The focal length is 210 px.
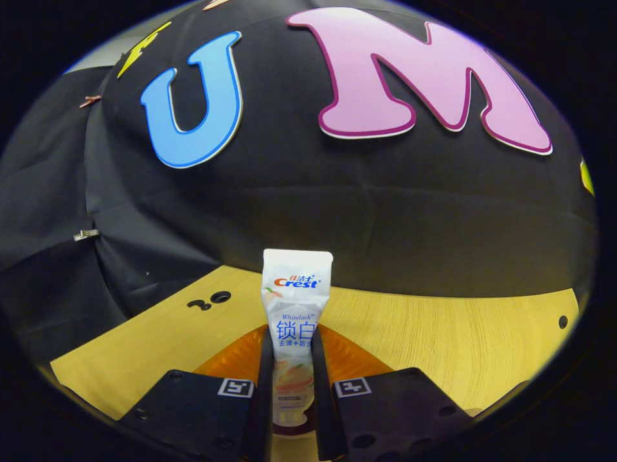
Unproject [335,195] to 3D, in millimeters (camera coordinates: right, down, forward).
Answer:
(40, -58, 294)

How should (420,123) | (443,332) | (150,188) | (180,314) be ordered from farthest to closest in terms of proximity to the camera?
1. (150,188)
2. (180,314)
3. (443,332)
4. (420,123)

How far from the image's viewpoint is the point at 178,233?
0.497m

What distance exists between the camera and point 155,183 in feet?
1.307

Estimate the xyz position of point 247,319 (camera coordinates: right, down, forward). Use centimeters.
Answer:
(-11.2, 18.9, 34.7)

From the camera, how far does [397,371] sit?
64 millimetres

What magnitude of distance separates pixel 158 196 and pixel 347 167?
1.511ft

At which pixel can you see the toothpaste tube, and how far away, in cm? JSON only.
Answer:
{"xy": [295, 308], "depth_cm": 11.5}

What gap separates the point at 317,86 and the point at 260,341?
1.002ft

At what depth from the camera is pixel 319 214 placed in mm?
324

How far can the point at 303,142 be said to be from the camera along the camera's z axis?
26.0 centimetres

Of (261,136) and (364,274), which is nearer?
(261,136)

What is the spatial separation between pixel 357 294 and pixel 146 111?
65.7cm

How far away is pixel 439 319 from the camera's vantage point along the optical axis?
281mm

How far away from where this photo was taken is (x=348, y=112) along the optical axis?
21.4cm

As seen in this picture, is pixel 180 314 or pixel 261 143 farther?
pixel 180 314

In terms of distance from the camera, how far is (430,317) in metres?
0.290

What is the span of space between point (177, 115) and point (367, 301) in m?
0.550
